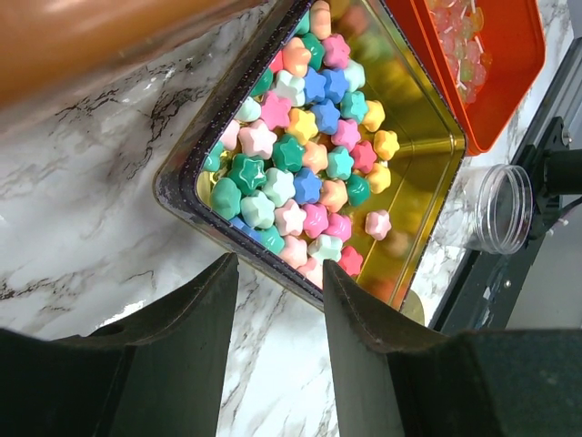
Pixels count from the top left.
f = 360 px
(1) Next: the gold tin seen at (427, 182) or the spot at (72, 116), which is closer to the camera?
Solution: the spot at (72, 116)
